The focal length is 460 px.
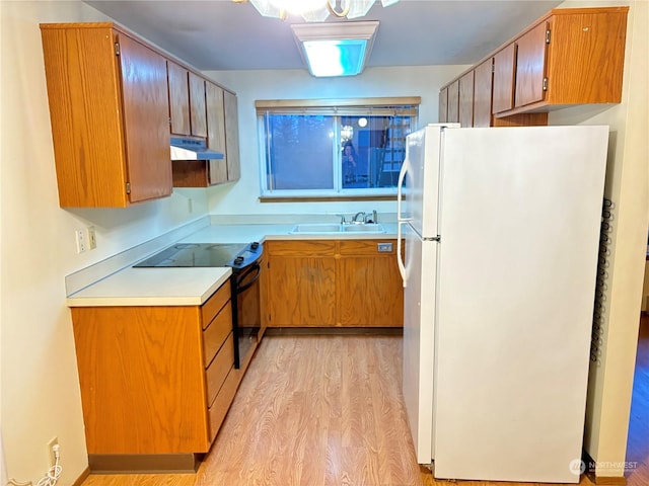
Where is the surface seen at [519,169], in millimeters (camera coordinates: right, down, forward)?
(802, -302, 1894)

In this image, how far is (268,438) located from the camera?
2502 mm

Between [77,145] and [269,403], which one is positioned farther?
[269,403]

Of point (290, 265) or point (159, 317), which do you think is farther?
point (290, 265)

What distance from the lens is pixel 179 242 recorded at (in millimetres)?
3424

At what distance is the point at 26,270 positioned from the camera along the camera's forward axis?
5.84 ft

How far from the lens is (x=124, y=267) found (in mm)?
2598

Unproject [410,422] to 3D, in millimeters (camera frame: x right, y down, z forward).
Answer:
(465, 976, 2498)

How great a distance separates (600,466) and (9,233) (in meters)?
2.66

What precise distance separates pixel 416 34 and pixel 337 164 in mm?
1520

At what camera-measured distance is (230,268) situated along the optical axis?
8.51 feet

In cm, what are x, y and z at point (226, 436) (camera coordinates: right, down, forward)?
(-53, 106, 252)

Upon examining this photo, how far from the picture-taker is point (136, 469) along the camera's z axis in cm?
223

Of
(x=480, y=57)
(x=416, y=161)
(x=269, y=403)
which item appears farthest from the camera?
(x=480, y=57)

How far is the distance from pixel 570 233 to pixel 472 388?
80 cm

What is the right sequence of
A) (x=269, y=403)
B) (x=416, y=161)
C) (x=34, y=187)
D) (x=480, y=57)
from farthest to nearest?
(x=480, y=57) → (x=269, y=403) → (x=416, y=161) → (x=34, y=187)

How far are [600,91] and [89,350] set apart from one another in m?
2.48

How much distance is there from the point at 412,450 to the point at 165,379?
4.22 ft

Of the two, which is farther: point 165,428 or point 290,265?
point 290,265

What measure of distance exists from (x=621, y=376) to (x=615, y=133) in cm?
106

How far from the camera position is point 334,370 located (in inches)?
129

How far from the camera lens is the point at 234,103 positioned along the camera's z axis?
4.00 m

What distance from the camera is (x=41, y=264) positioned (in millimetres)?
1871
